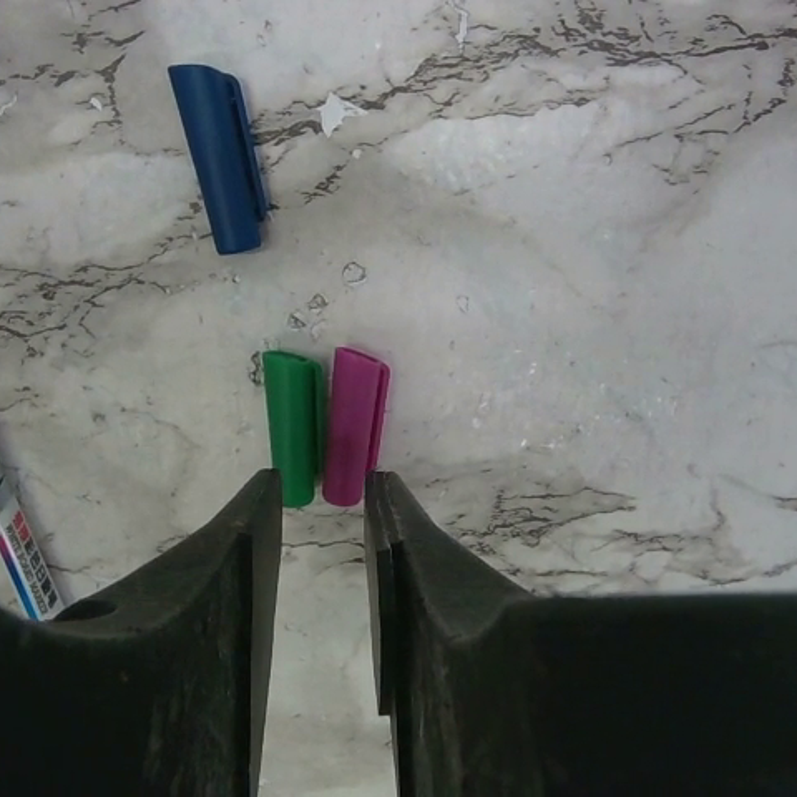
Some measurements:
Please work out how wide the magenta cap at (359, 374) is.
1.4 centimetres
how long is the thing, the green cap at (293, 377)
A) 2.4 centimetres
B) 4.1 centimetres
B) 4.1 centimetres
I'm curious how long the blue cap at (208, 95) is.
A) 4.1 centimetres
B) 6.9 centimetres
A) 4.1 centimetres
